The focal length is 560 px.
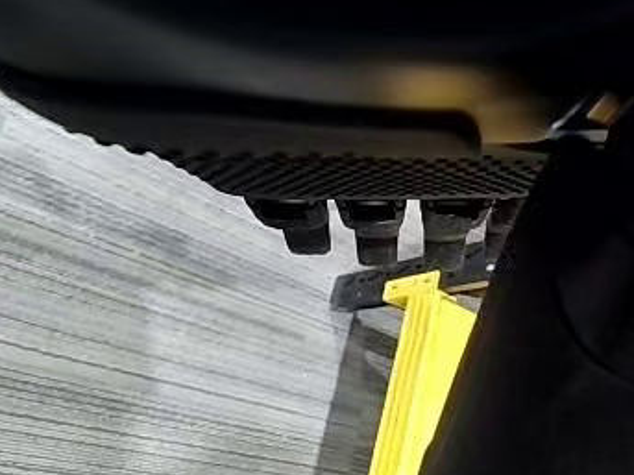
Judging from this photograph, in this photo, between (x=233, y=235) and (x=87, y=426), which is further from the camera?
(x=233, y=235)

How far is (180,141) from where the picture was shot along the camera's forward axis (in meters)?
0.07

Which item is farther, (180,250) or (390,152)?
(180,250)

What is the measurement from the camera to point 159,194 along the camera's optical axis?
0.65 metres

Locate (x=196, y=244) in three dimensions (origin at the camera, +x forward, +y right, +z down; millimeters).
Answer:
(658, -130, 11)

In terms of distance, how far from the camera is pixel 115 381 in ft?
1.96

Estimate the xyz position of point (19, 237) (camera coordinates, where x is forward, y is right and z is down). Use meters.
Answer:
(0.581, -0.270, 0.004)

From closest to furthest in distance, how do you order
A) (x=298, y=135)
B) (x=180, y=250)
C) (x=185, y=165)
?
(x=298, y=135), (x=185, y=165), (x=180, y=250)

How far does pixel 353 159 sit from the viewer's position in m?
0.08

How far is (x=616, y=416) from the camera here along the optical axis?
0.06 metres

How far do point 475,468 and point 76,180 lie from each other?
0.60 meters

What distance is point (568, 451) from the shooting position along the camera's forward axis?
0.06 m

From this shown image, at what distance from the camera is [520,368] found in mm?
64

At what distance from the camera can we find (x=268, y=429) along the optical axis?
664 millimetres

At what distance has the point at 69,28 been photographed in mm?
57

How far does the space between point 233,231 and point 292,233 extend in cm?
48.8

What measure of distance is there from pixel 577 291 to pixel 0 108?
2.079 feet

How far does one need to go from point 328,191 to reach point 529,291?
4.9cm

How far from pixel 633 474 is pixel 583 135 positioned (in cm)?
4.0

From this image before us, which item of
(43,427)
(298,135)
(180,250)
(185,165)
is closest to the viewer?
(298,135)

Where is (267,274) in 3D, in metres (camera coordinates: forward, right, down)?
(0.695, -0.058, 0.047)

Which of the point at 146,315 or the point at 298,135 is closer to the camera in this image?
the point at 298,135

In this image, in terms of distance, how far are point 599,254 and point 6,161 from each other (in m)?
0.62
